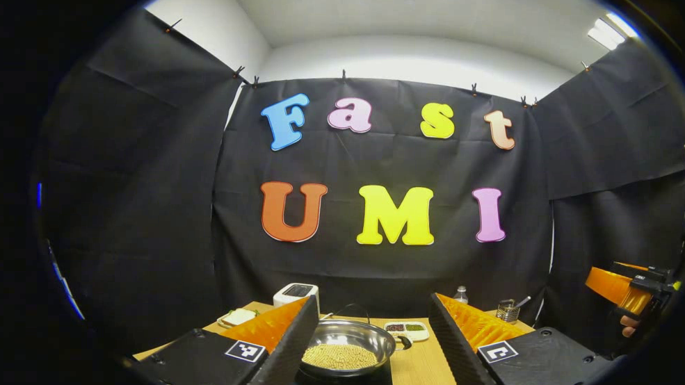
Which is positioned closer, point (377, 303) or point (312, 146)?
point (377, 303)

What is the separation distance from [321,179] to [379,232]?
0.37m

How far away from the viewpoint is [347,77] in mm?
1260

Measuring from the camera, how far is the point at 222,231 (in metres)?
0.97

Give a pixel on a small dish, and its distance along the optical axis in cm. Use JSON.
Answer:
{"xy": [407, 329], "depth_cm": 61.8}

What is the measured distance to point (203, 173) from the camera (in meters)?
0.93

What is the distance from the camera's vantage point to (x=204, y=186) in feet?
3.05

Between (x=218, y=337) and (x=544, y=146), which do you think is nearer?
(x=218, y=337)

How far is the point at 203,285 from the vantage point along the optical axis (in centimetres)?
79.6

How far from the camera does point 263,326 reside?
3.81 inches

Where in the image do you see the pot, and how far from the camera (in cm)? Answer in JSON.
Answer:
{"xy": [347, 347], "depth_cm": 48.4}

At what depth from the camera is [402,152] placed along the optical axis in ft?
3.31

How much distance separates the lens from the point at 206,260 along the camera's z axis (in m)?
0.86

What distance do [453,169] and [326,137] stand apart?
2.110ft

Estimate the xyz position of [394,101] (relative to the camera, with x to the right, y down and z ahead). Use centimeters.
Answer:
(26.4, -56.4, 109.4)

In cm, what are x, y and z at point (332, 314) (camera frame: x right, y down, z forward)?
(-5.9, 55.4, 77.5)

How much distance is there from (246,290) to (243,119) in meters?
1.01

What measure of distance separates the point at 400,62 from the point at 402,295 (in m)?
1.92

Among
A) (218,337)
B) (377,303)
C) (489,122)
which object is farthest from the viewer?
(489,122)
